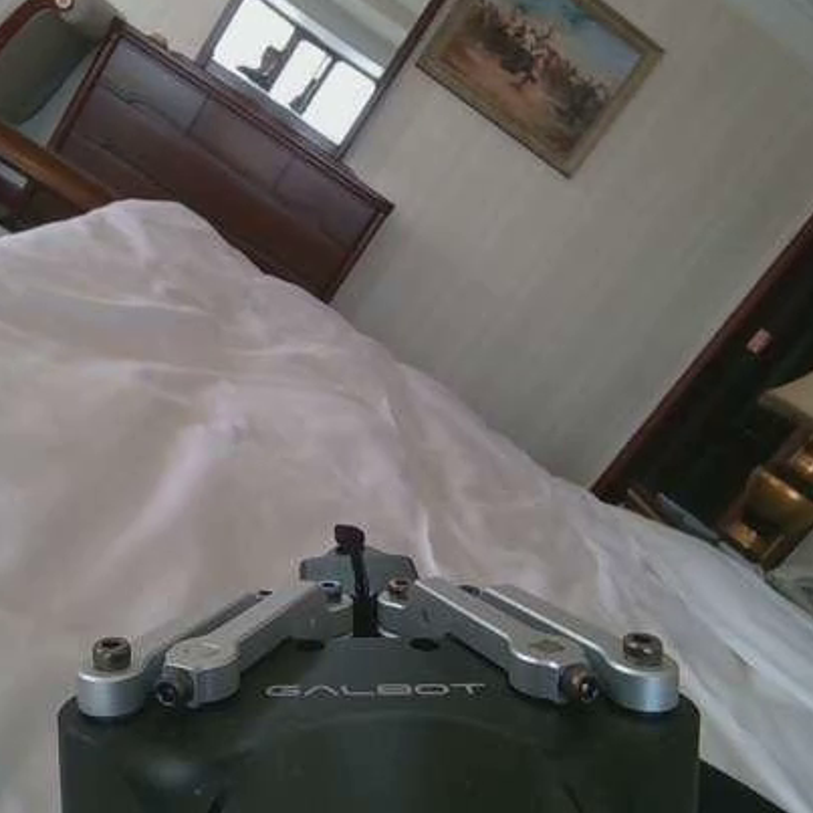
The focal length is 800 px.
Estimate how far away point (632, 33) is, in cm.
316.4
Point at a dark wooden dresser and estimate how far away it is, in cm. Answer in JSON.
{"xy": [158, 130], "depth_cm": 277.7}
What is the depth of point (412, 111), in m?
3.25
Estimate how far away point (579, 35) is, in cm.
316.4
